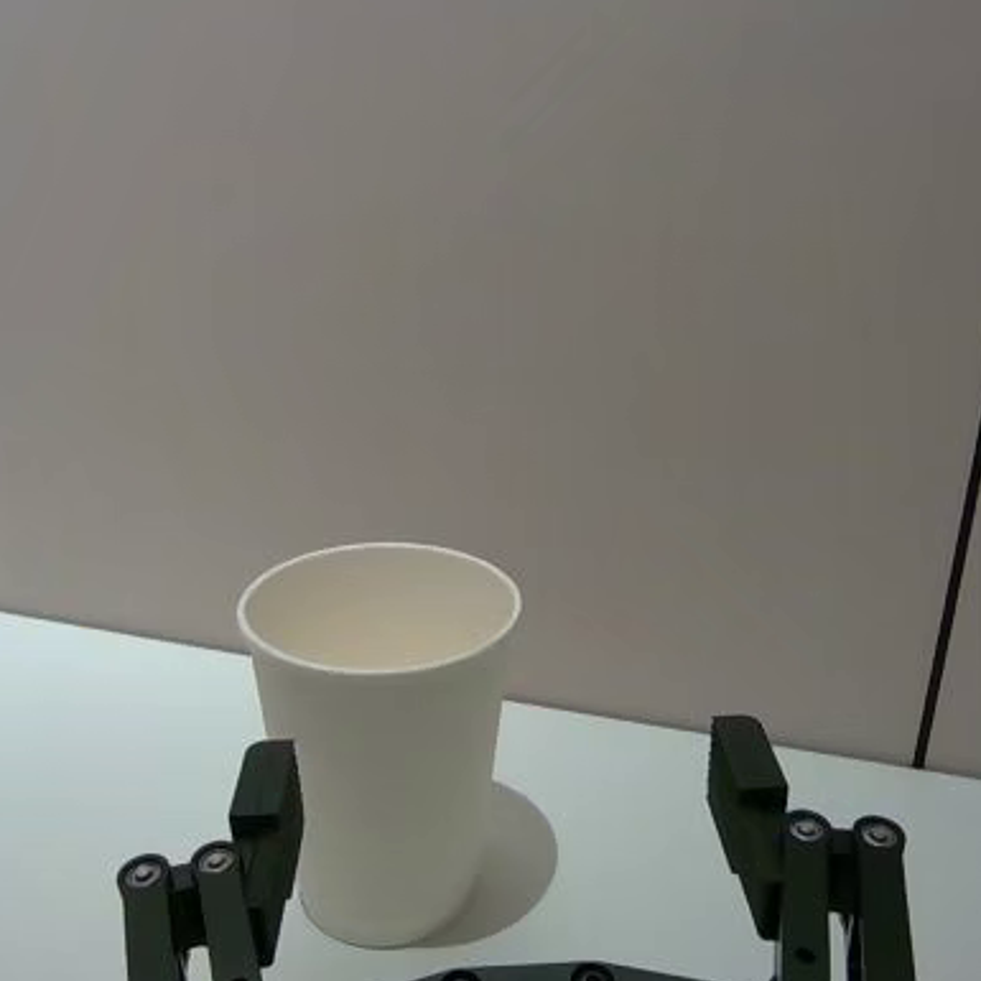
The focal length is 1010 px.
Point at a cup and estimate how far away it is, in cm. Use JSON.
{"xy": [380, 735], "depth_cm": 29.6}
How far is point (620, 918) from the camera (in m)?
0.35
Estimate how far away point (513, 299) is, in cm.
39.7
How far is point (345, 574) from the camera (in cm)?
35.3
